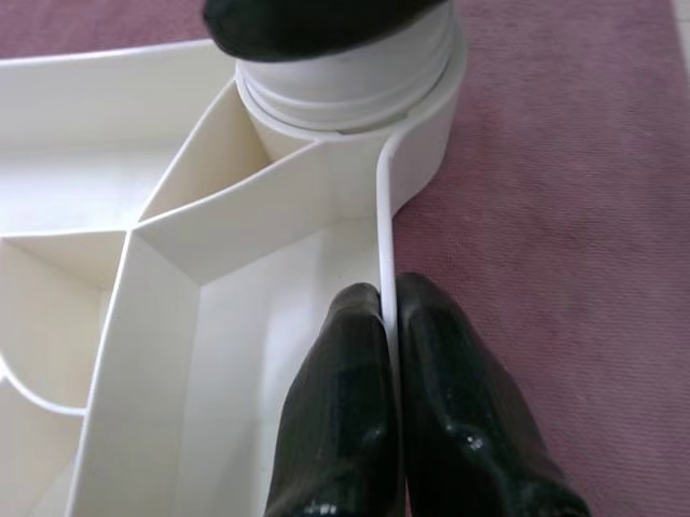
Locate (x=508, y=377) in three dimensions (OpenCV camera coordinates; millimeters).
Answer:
(24, 18, 67)

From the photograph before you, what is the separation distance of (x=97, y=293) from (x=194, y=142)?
6.5cm

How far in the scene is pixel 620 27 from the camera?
0.16 m

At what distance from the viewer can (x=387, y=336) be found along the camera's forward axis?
77mm

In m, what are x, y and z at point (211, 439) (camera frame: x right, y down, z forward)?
(-0.041, 0.054, 0.129)

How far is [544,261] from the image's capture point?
0.415 ft

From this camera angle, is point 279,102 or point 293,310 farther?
point 293,310

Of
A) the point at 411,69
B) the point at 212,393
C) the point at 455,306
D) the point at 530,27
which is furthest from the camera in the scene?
the point at 530,27

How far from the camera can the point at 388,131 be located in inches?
4.48

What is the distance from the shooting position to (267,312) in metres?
0.14

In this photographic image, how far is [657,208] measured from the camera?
13.0cm

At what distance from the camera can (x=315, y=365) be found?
6.8cm

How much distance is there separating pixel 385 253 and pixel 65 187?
159 millimetres

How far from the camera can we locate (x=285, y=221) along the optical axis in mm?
141

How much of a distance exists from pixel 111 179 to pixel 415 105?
0.440 ft

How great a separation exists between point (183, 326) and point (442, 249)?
8.7 cm

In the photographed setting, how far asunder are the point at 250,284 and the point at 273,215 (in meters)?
0.03

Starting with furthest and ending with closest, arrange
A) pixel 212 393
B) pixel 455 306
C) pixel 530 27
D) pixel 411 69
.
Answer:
pixel 530 27 → pixel 212 393 → pixel 411 69 → pixel 455 306

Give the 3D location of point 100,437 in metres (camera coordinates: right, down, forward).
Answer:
(-0.061, 0.044, 0.106)

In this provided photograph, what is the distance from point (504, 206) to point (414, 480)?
93 millimetres

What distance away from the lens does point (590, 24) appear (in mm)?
163
